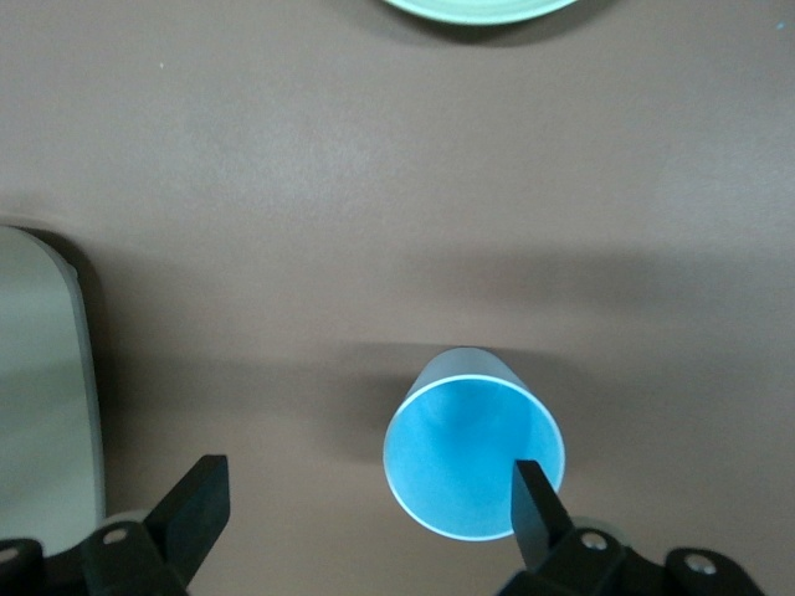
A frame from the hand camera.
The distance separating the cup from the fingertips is 13.3 cm.
